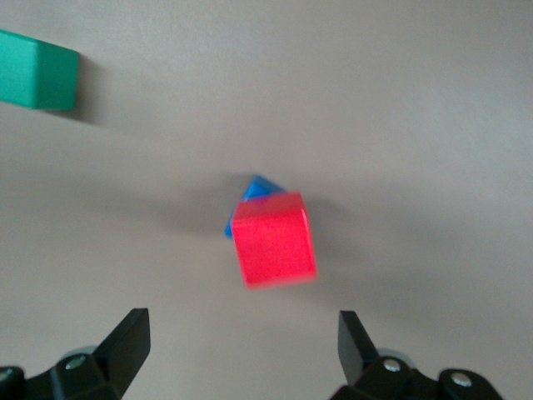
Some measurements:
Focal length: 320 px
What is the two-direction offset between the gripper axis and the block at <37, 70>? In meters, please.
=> left 0.159 meters, up 0.147 meters
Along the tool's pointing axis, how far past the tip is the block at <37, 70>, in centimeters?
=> 9.2 centimeters
